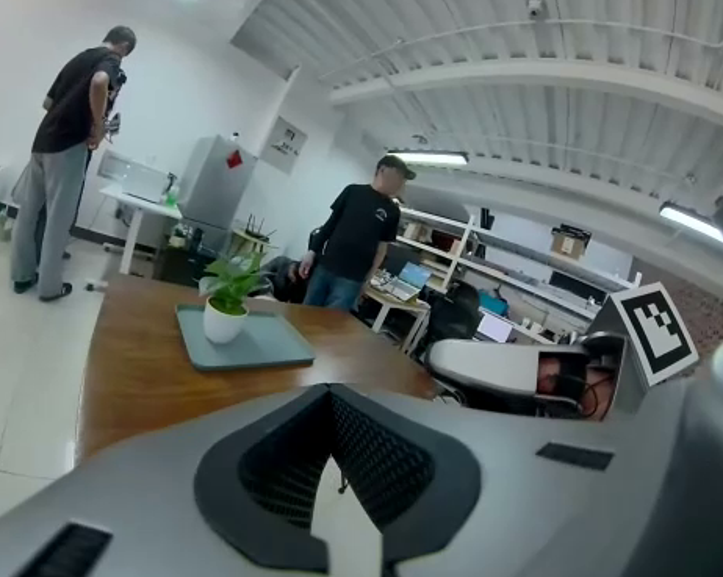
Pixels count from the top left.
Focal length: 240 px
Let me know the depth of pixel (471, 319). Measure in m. 1.524 m
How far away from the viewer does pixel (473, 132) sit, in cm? 246.4 cm
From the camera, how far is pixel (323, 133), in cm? 282.6 cm
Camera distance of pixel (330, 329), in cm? 89.8 cm
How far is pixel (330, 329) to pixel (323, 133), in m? 3.022 m
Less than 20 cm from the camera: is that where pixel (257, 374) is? No
